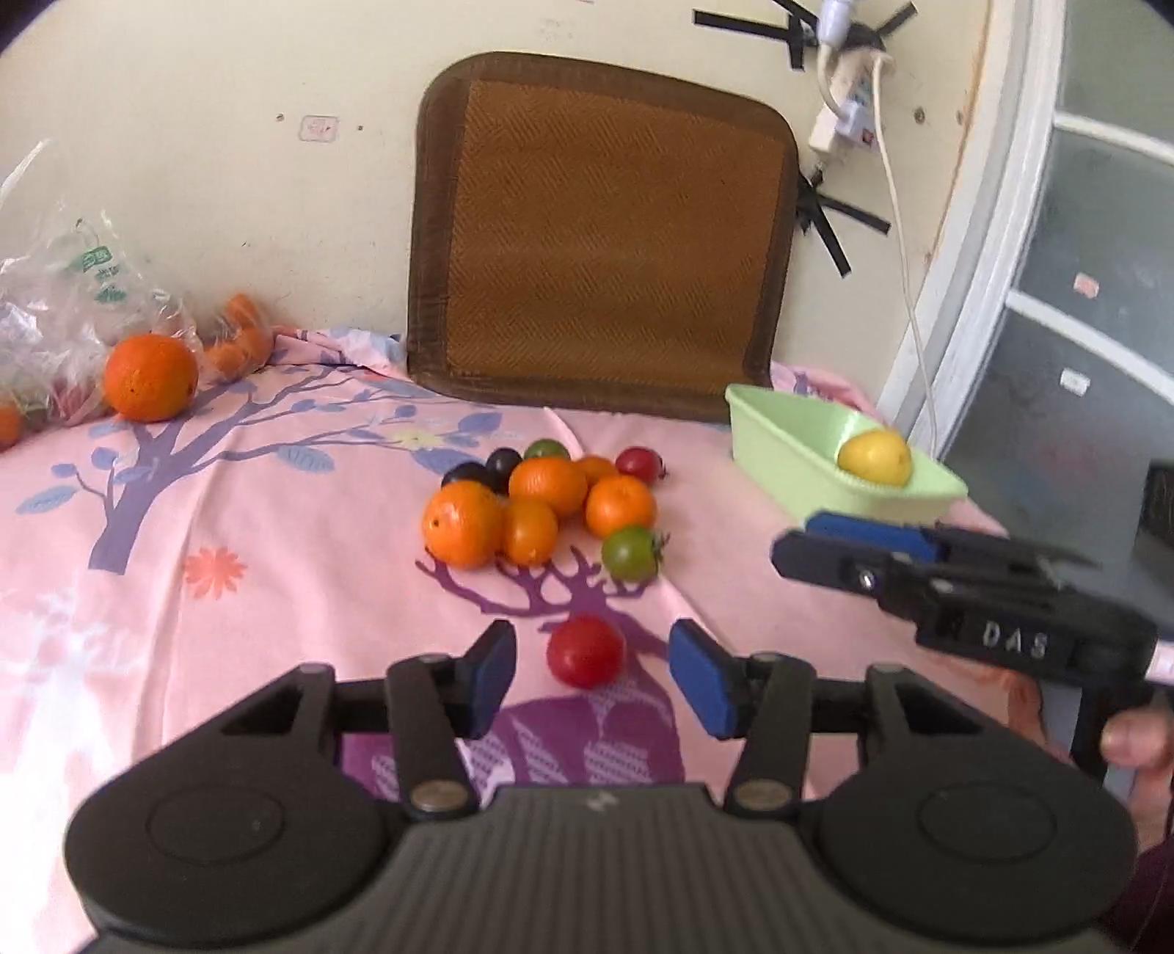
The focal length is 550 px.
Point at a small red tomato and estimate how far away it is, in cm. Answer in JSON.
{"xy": [585, 650], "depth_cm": 19.2}
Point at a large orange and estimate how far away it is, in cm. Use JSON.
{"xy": [152, 372], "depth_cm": 25.8}
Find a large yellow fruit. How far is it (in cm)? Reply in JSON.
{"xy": [874, 455], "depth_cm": 39.3}
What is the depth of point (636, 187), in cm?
44.8
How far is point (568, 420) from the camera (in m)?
0.43
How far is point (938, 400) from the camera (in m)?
0.62
